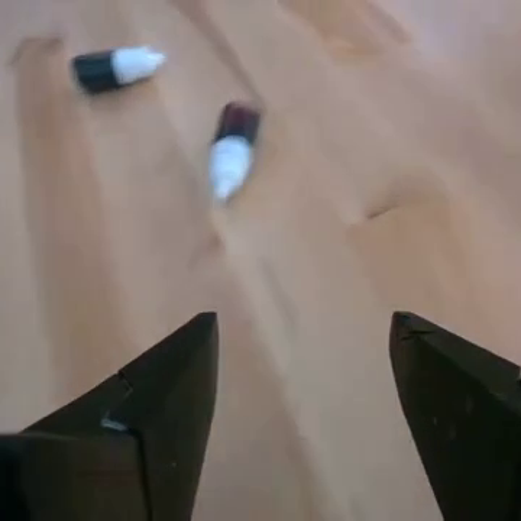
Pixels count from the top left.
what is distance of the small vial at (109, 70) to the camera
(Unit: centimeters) The estimated depth of the small vial at (109, 70) from the camera is 25.0 cm.
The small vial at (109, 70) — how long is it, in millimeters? Tip to tip, the small vial at (109, 70) measures about 49 mm.
